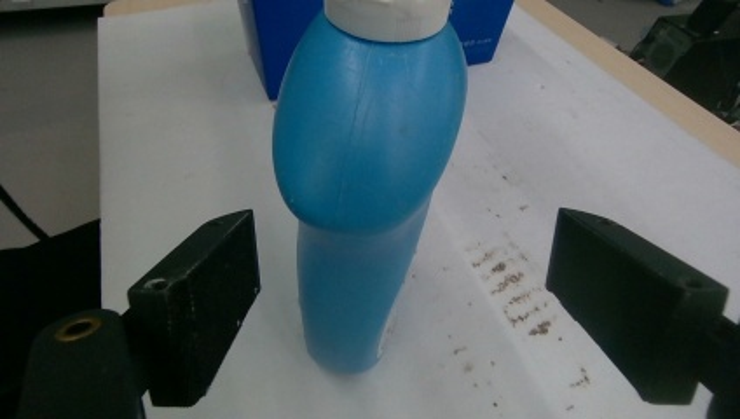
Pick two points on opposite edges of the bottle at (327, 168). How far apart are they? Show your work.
True size ≈ 4.5 cm
Edge pixels: (272, 153), (430, 196)
Size in pixels = √((430 - 272)² + (196 - 153)²) = 164 px
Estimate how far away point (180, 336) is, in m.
0.066
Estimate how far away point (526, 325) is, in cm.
23.1
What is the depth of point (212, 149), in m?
0.307
